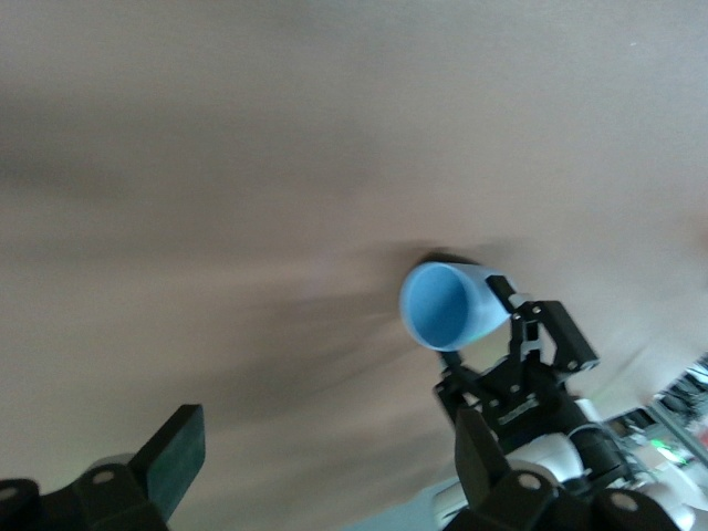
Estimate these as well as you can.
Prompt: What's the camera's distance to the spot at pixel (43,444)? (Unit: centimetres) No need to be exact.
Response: Looks like 34 cm.

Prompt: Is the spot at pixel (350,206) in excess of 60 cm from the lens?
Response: No.

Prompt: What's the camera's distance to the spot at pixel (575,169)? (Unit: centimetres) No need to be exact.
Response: It's about 42 cm away.

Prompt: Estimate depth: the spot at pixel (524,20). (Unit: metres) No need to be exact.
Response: It's about 0.29 m away.

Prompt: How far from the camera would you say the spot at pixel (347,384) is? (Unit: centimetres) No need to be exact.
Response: Roughly 49 cm from the viewpoint.

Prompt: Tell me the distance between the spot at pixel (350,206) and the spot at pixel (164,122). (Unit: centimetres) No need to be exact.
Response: Somewhere around 14 cm.

